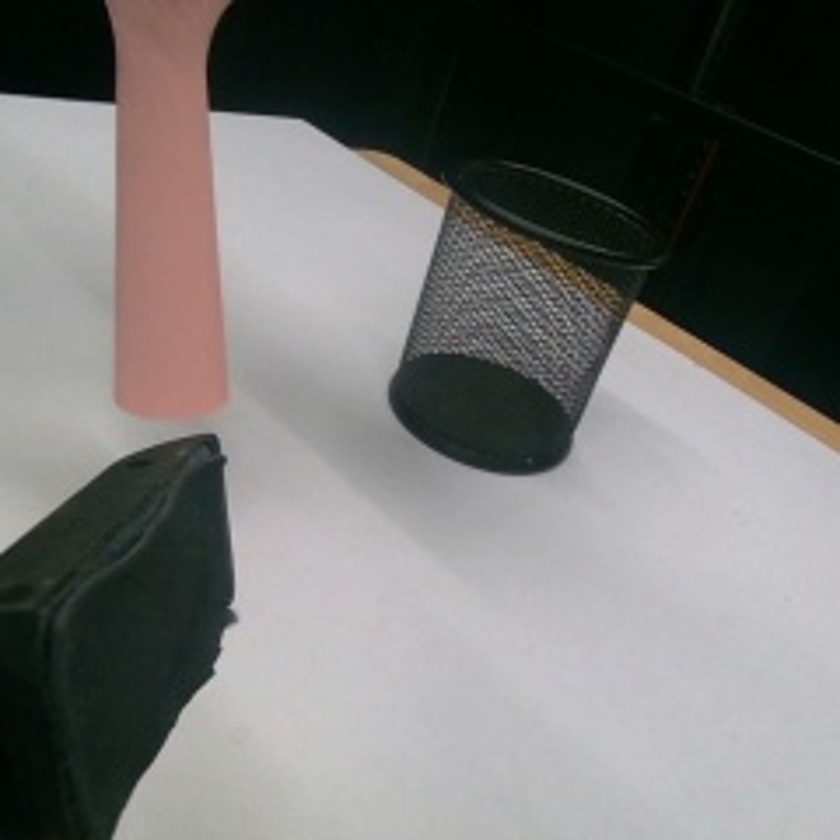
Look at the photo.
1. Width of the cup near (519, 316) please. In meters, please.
0.075
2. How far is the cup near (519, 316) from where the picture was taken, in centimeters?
27.0
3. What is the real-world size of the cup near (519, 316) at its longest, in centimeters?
12.6
